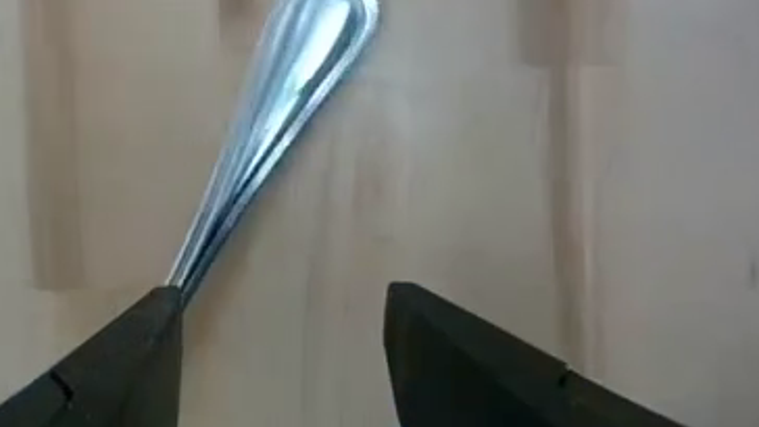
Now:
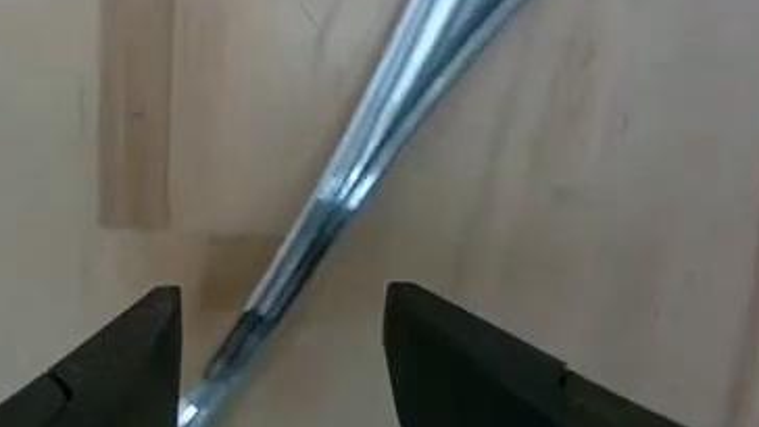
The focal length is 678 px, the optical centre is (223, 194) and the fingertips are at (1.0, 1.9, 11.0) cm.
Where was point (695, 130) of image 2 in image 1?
[482, 184]
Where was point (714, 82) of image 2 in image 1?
[490, 148]
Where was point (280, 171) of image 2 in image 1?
[161, 243]
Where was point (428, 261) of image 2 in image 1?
[283, 308]
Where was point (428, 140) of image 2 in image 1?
[264, 214]
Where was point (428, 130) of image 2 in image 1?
[262, 204]
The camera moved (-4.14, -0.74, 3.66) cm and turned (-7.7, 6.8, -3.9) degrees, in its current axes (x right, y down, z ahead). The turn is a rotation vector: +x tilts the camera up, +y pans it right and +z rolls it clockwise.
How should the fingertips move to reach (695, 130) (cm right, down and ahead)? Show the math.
Match in image 1: (482, 184)
Lens distortion: small
With the camera's turn undone = (482, 184) rotated by (7.7, -6.8, 3.9) degrees = (398, 109)
Parallax in x = 398 - 695 = -297 px
Pixels from centre = 398 - 223 = 175 px
Depth = (focal length * move right - pixels from centre * move ahead) / parallax = (678 * (-4.14) - 175 * 3.66) / (-297) = (-2806.92 - 640.5) / (-297) = -3447.42 / (-297) = 11.6 cm
Right of the camera = (x - centre x) * depth / focal length = (695 - 223) * 11.6 / 678 = 8.1 cm
Down from the camera = (y - centre y) * depth / focal length = (130 - 194) * 11.6 / 678 = -1.1 cm
Offset = (right, down, depth) - fingertips = (8.1, -1.1, 11.6) - (1.0, 1.9, 11.0) = (7.1, -3.0, 0.6) cm
Would the fingertips close on that exact spot? no
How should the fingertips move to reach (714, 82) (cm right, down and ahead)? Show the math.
Match in image 1: (490, 148)
Lens distortion: small
With the camera's turn undone = (490, 148) rotated by (7.7, -6.8, 3.9) degrees = (410, 74)
Parallax in x = 410 - 714 = -304 px
Pixels from centre = 410 - 223 = 187 px
Depth = (focal length * move right - pixels from centre * move ahead) / parallax = (678 * (-4.14) - 187 * 3.66) / (-304) = (-2806.92 - 684.42) / (-304) = -3491.34 / (-304) = 11.5 cm
Right of the camera = (x - centre x) * depth / focal length = (714 - 223) * 11.5 / 678 = 8.3 cm
Down from the camera = (y - centre y) * depth / focal length = (82 - 194) * 11.5 / 678 = -1.9 cm
Offset = (right, down, depth) - fingertips = (8.3, -1.9, 11.5) - (1.0, 1.9, 11.0) = (7.3, -3.8, 0.5) cm
Would the fingertips close on that exact spot? no
